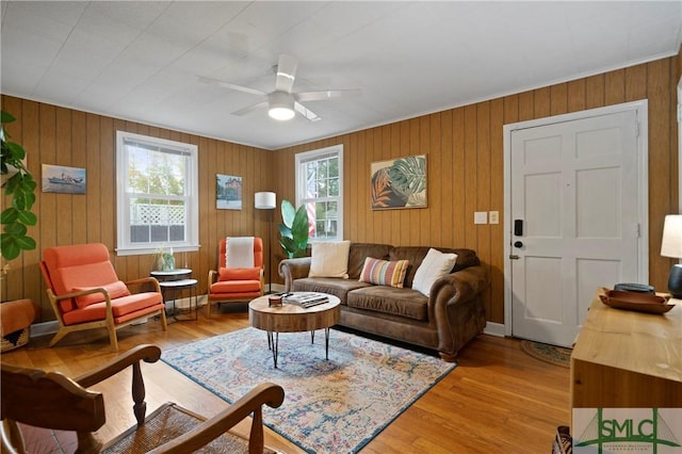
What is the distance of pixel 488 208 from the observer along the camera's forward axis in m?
3.39

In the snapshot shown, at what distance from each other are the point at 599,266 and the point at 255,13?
130 inches

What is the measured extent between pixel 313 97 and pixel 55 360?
10.1 feet

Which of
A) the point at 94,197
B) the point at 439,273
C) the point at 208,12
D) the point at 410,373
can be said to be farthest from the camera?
the point at 94,197

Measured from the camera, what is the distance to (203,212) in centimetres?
474

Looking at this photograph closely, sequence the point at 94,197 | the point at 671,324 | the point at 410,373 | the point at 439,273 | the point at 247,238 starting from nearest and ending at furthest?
the point at 671,324
the point at 410,373
the point at 439,273
the point at 94,197
the point at 247,238

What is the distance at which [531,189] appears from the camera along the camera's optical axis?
10.3ft

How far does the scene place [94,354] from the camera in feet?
9.57

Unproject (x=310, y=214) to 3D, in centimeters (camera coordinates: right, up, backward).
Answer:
(-48, 19, -517)

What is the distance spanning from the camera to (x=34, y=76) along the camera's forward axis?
2879 mm

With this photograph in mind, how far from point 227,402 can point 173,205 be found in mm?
3180

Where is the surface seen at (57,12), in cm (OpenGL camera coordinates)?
(-174, 132, -202)

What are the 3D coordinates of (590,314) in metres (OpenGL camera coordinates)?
(1.13, -0.40, -1.48)

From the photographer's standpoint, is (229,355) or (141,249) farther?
(141,249)

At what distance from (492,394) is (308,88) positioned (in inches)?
114

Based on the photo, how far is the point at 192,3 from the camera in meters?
1.93

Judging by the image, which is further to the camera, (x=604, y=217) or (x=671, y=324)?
(x=604, y=217)

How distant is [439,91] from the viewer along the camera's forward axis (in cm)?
322

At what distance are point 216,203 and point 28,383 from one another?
4412 millimetres

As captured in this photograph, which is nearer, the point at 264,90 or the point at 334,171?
the point at 264,90

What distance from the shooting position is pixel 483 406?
2.04 meters

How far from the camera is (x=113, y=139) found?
3.93 metres

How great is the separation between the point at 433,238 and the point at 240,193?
3062 mm
